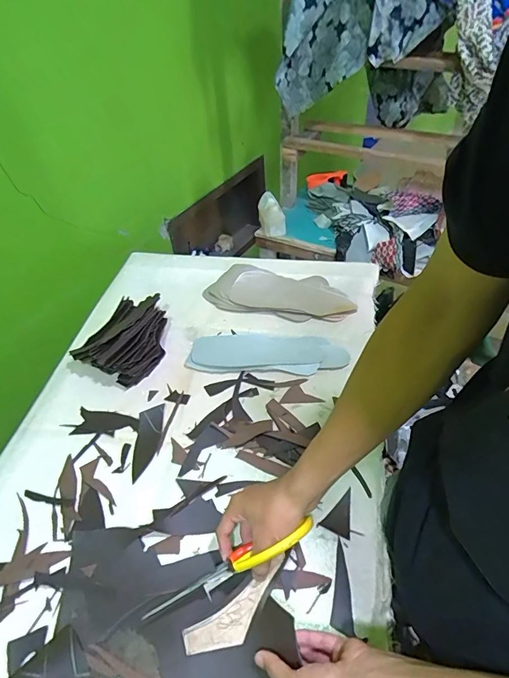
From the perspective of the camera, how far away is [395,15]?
0.840 meters

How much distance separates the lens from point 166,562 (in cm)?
52.2

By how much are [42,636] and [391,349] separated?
52.0 cm

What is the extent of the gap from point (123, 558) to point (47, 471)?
19.7 cm

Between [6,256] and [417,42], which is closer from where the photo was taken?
[417,42]

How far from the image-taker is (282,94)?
1.049m

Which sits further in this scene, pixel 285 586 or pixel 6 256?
pixel 6 256

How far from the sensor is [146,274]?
0.946 meters

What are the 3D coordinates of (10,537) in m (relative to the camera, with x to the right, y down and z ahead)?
(-0.335, 0.274, 0.551)

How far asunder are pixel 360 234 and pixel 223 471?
81.0cm

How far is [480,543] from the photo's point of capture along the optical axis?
0.294 metres

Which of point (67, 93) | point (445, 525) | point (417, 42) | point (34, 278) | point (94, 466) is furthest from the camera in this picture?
point (34, 278)

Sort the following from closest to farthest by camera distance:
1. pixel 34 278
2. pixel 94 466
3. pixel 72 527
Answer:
pixel 72 527
pixel 94 466
pixel 34 278

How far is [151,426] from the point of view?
0.659 m

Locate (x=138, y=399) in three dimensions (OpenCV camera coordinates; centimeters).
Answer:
(-20.4, 10.6, 70.4)

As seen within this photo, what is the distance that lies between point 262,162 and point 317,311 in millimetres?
1108

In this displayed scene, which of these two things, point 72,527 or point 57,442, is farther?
point 57,442

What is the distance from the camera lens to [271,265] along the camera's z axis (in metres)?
0.919

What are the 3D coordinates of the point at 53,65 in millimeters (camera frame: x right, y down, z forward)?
(-287, -390, 571)

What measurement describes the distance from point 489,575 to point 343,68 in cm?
103.2

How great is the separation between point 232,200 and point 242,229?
215 mm

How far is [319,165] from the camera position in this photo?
5.180 feet

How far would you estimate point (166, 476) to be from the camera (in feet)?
1.995
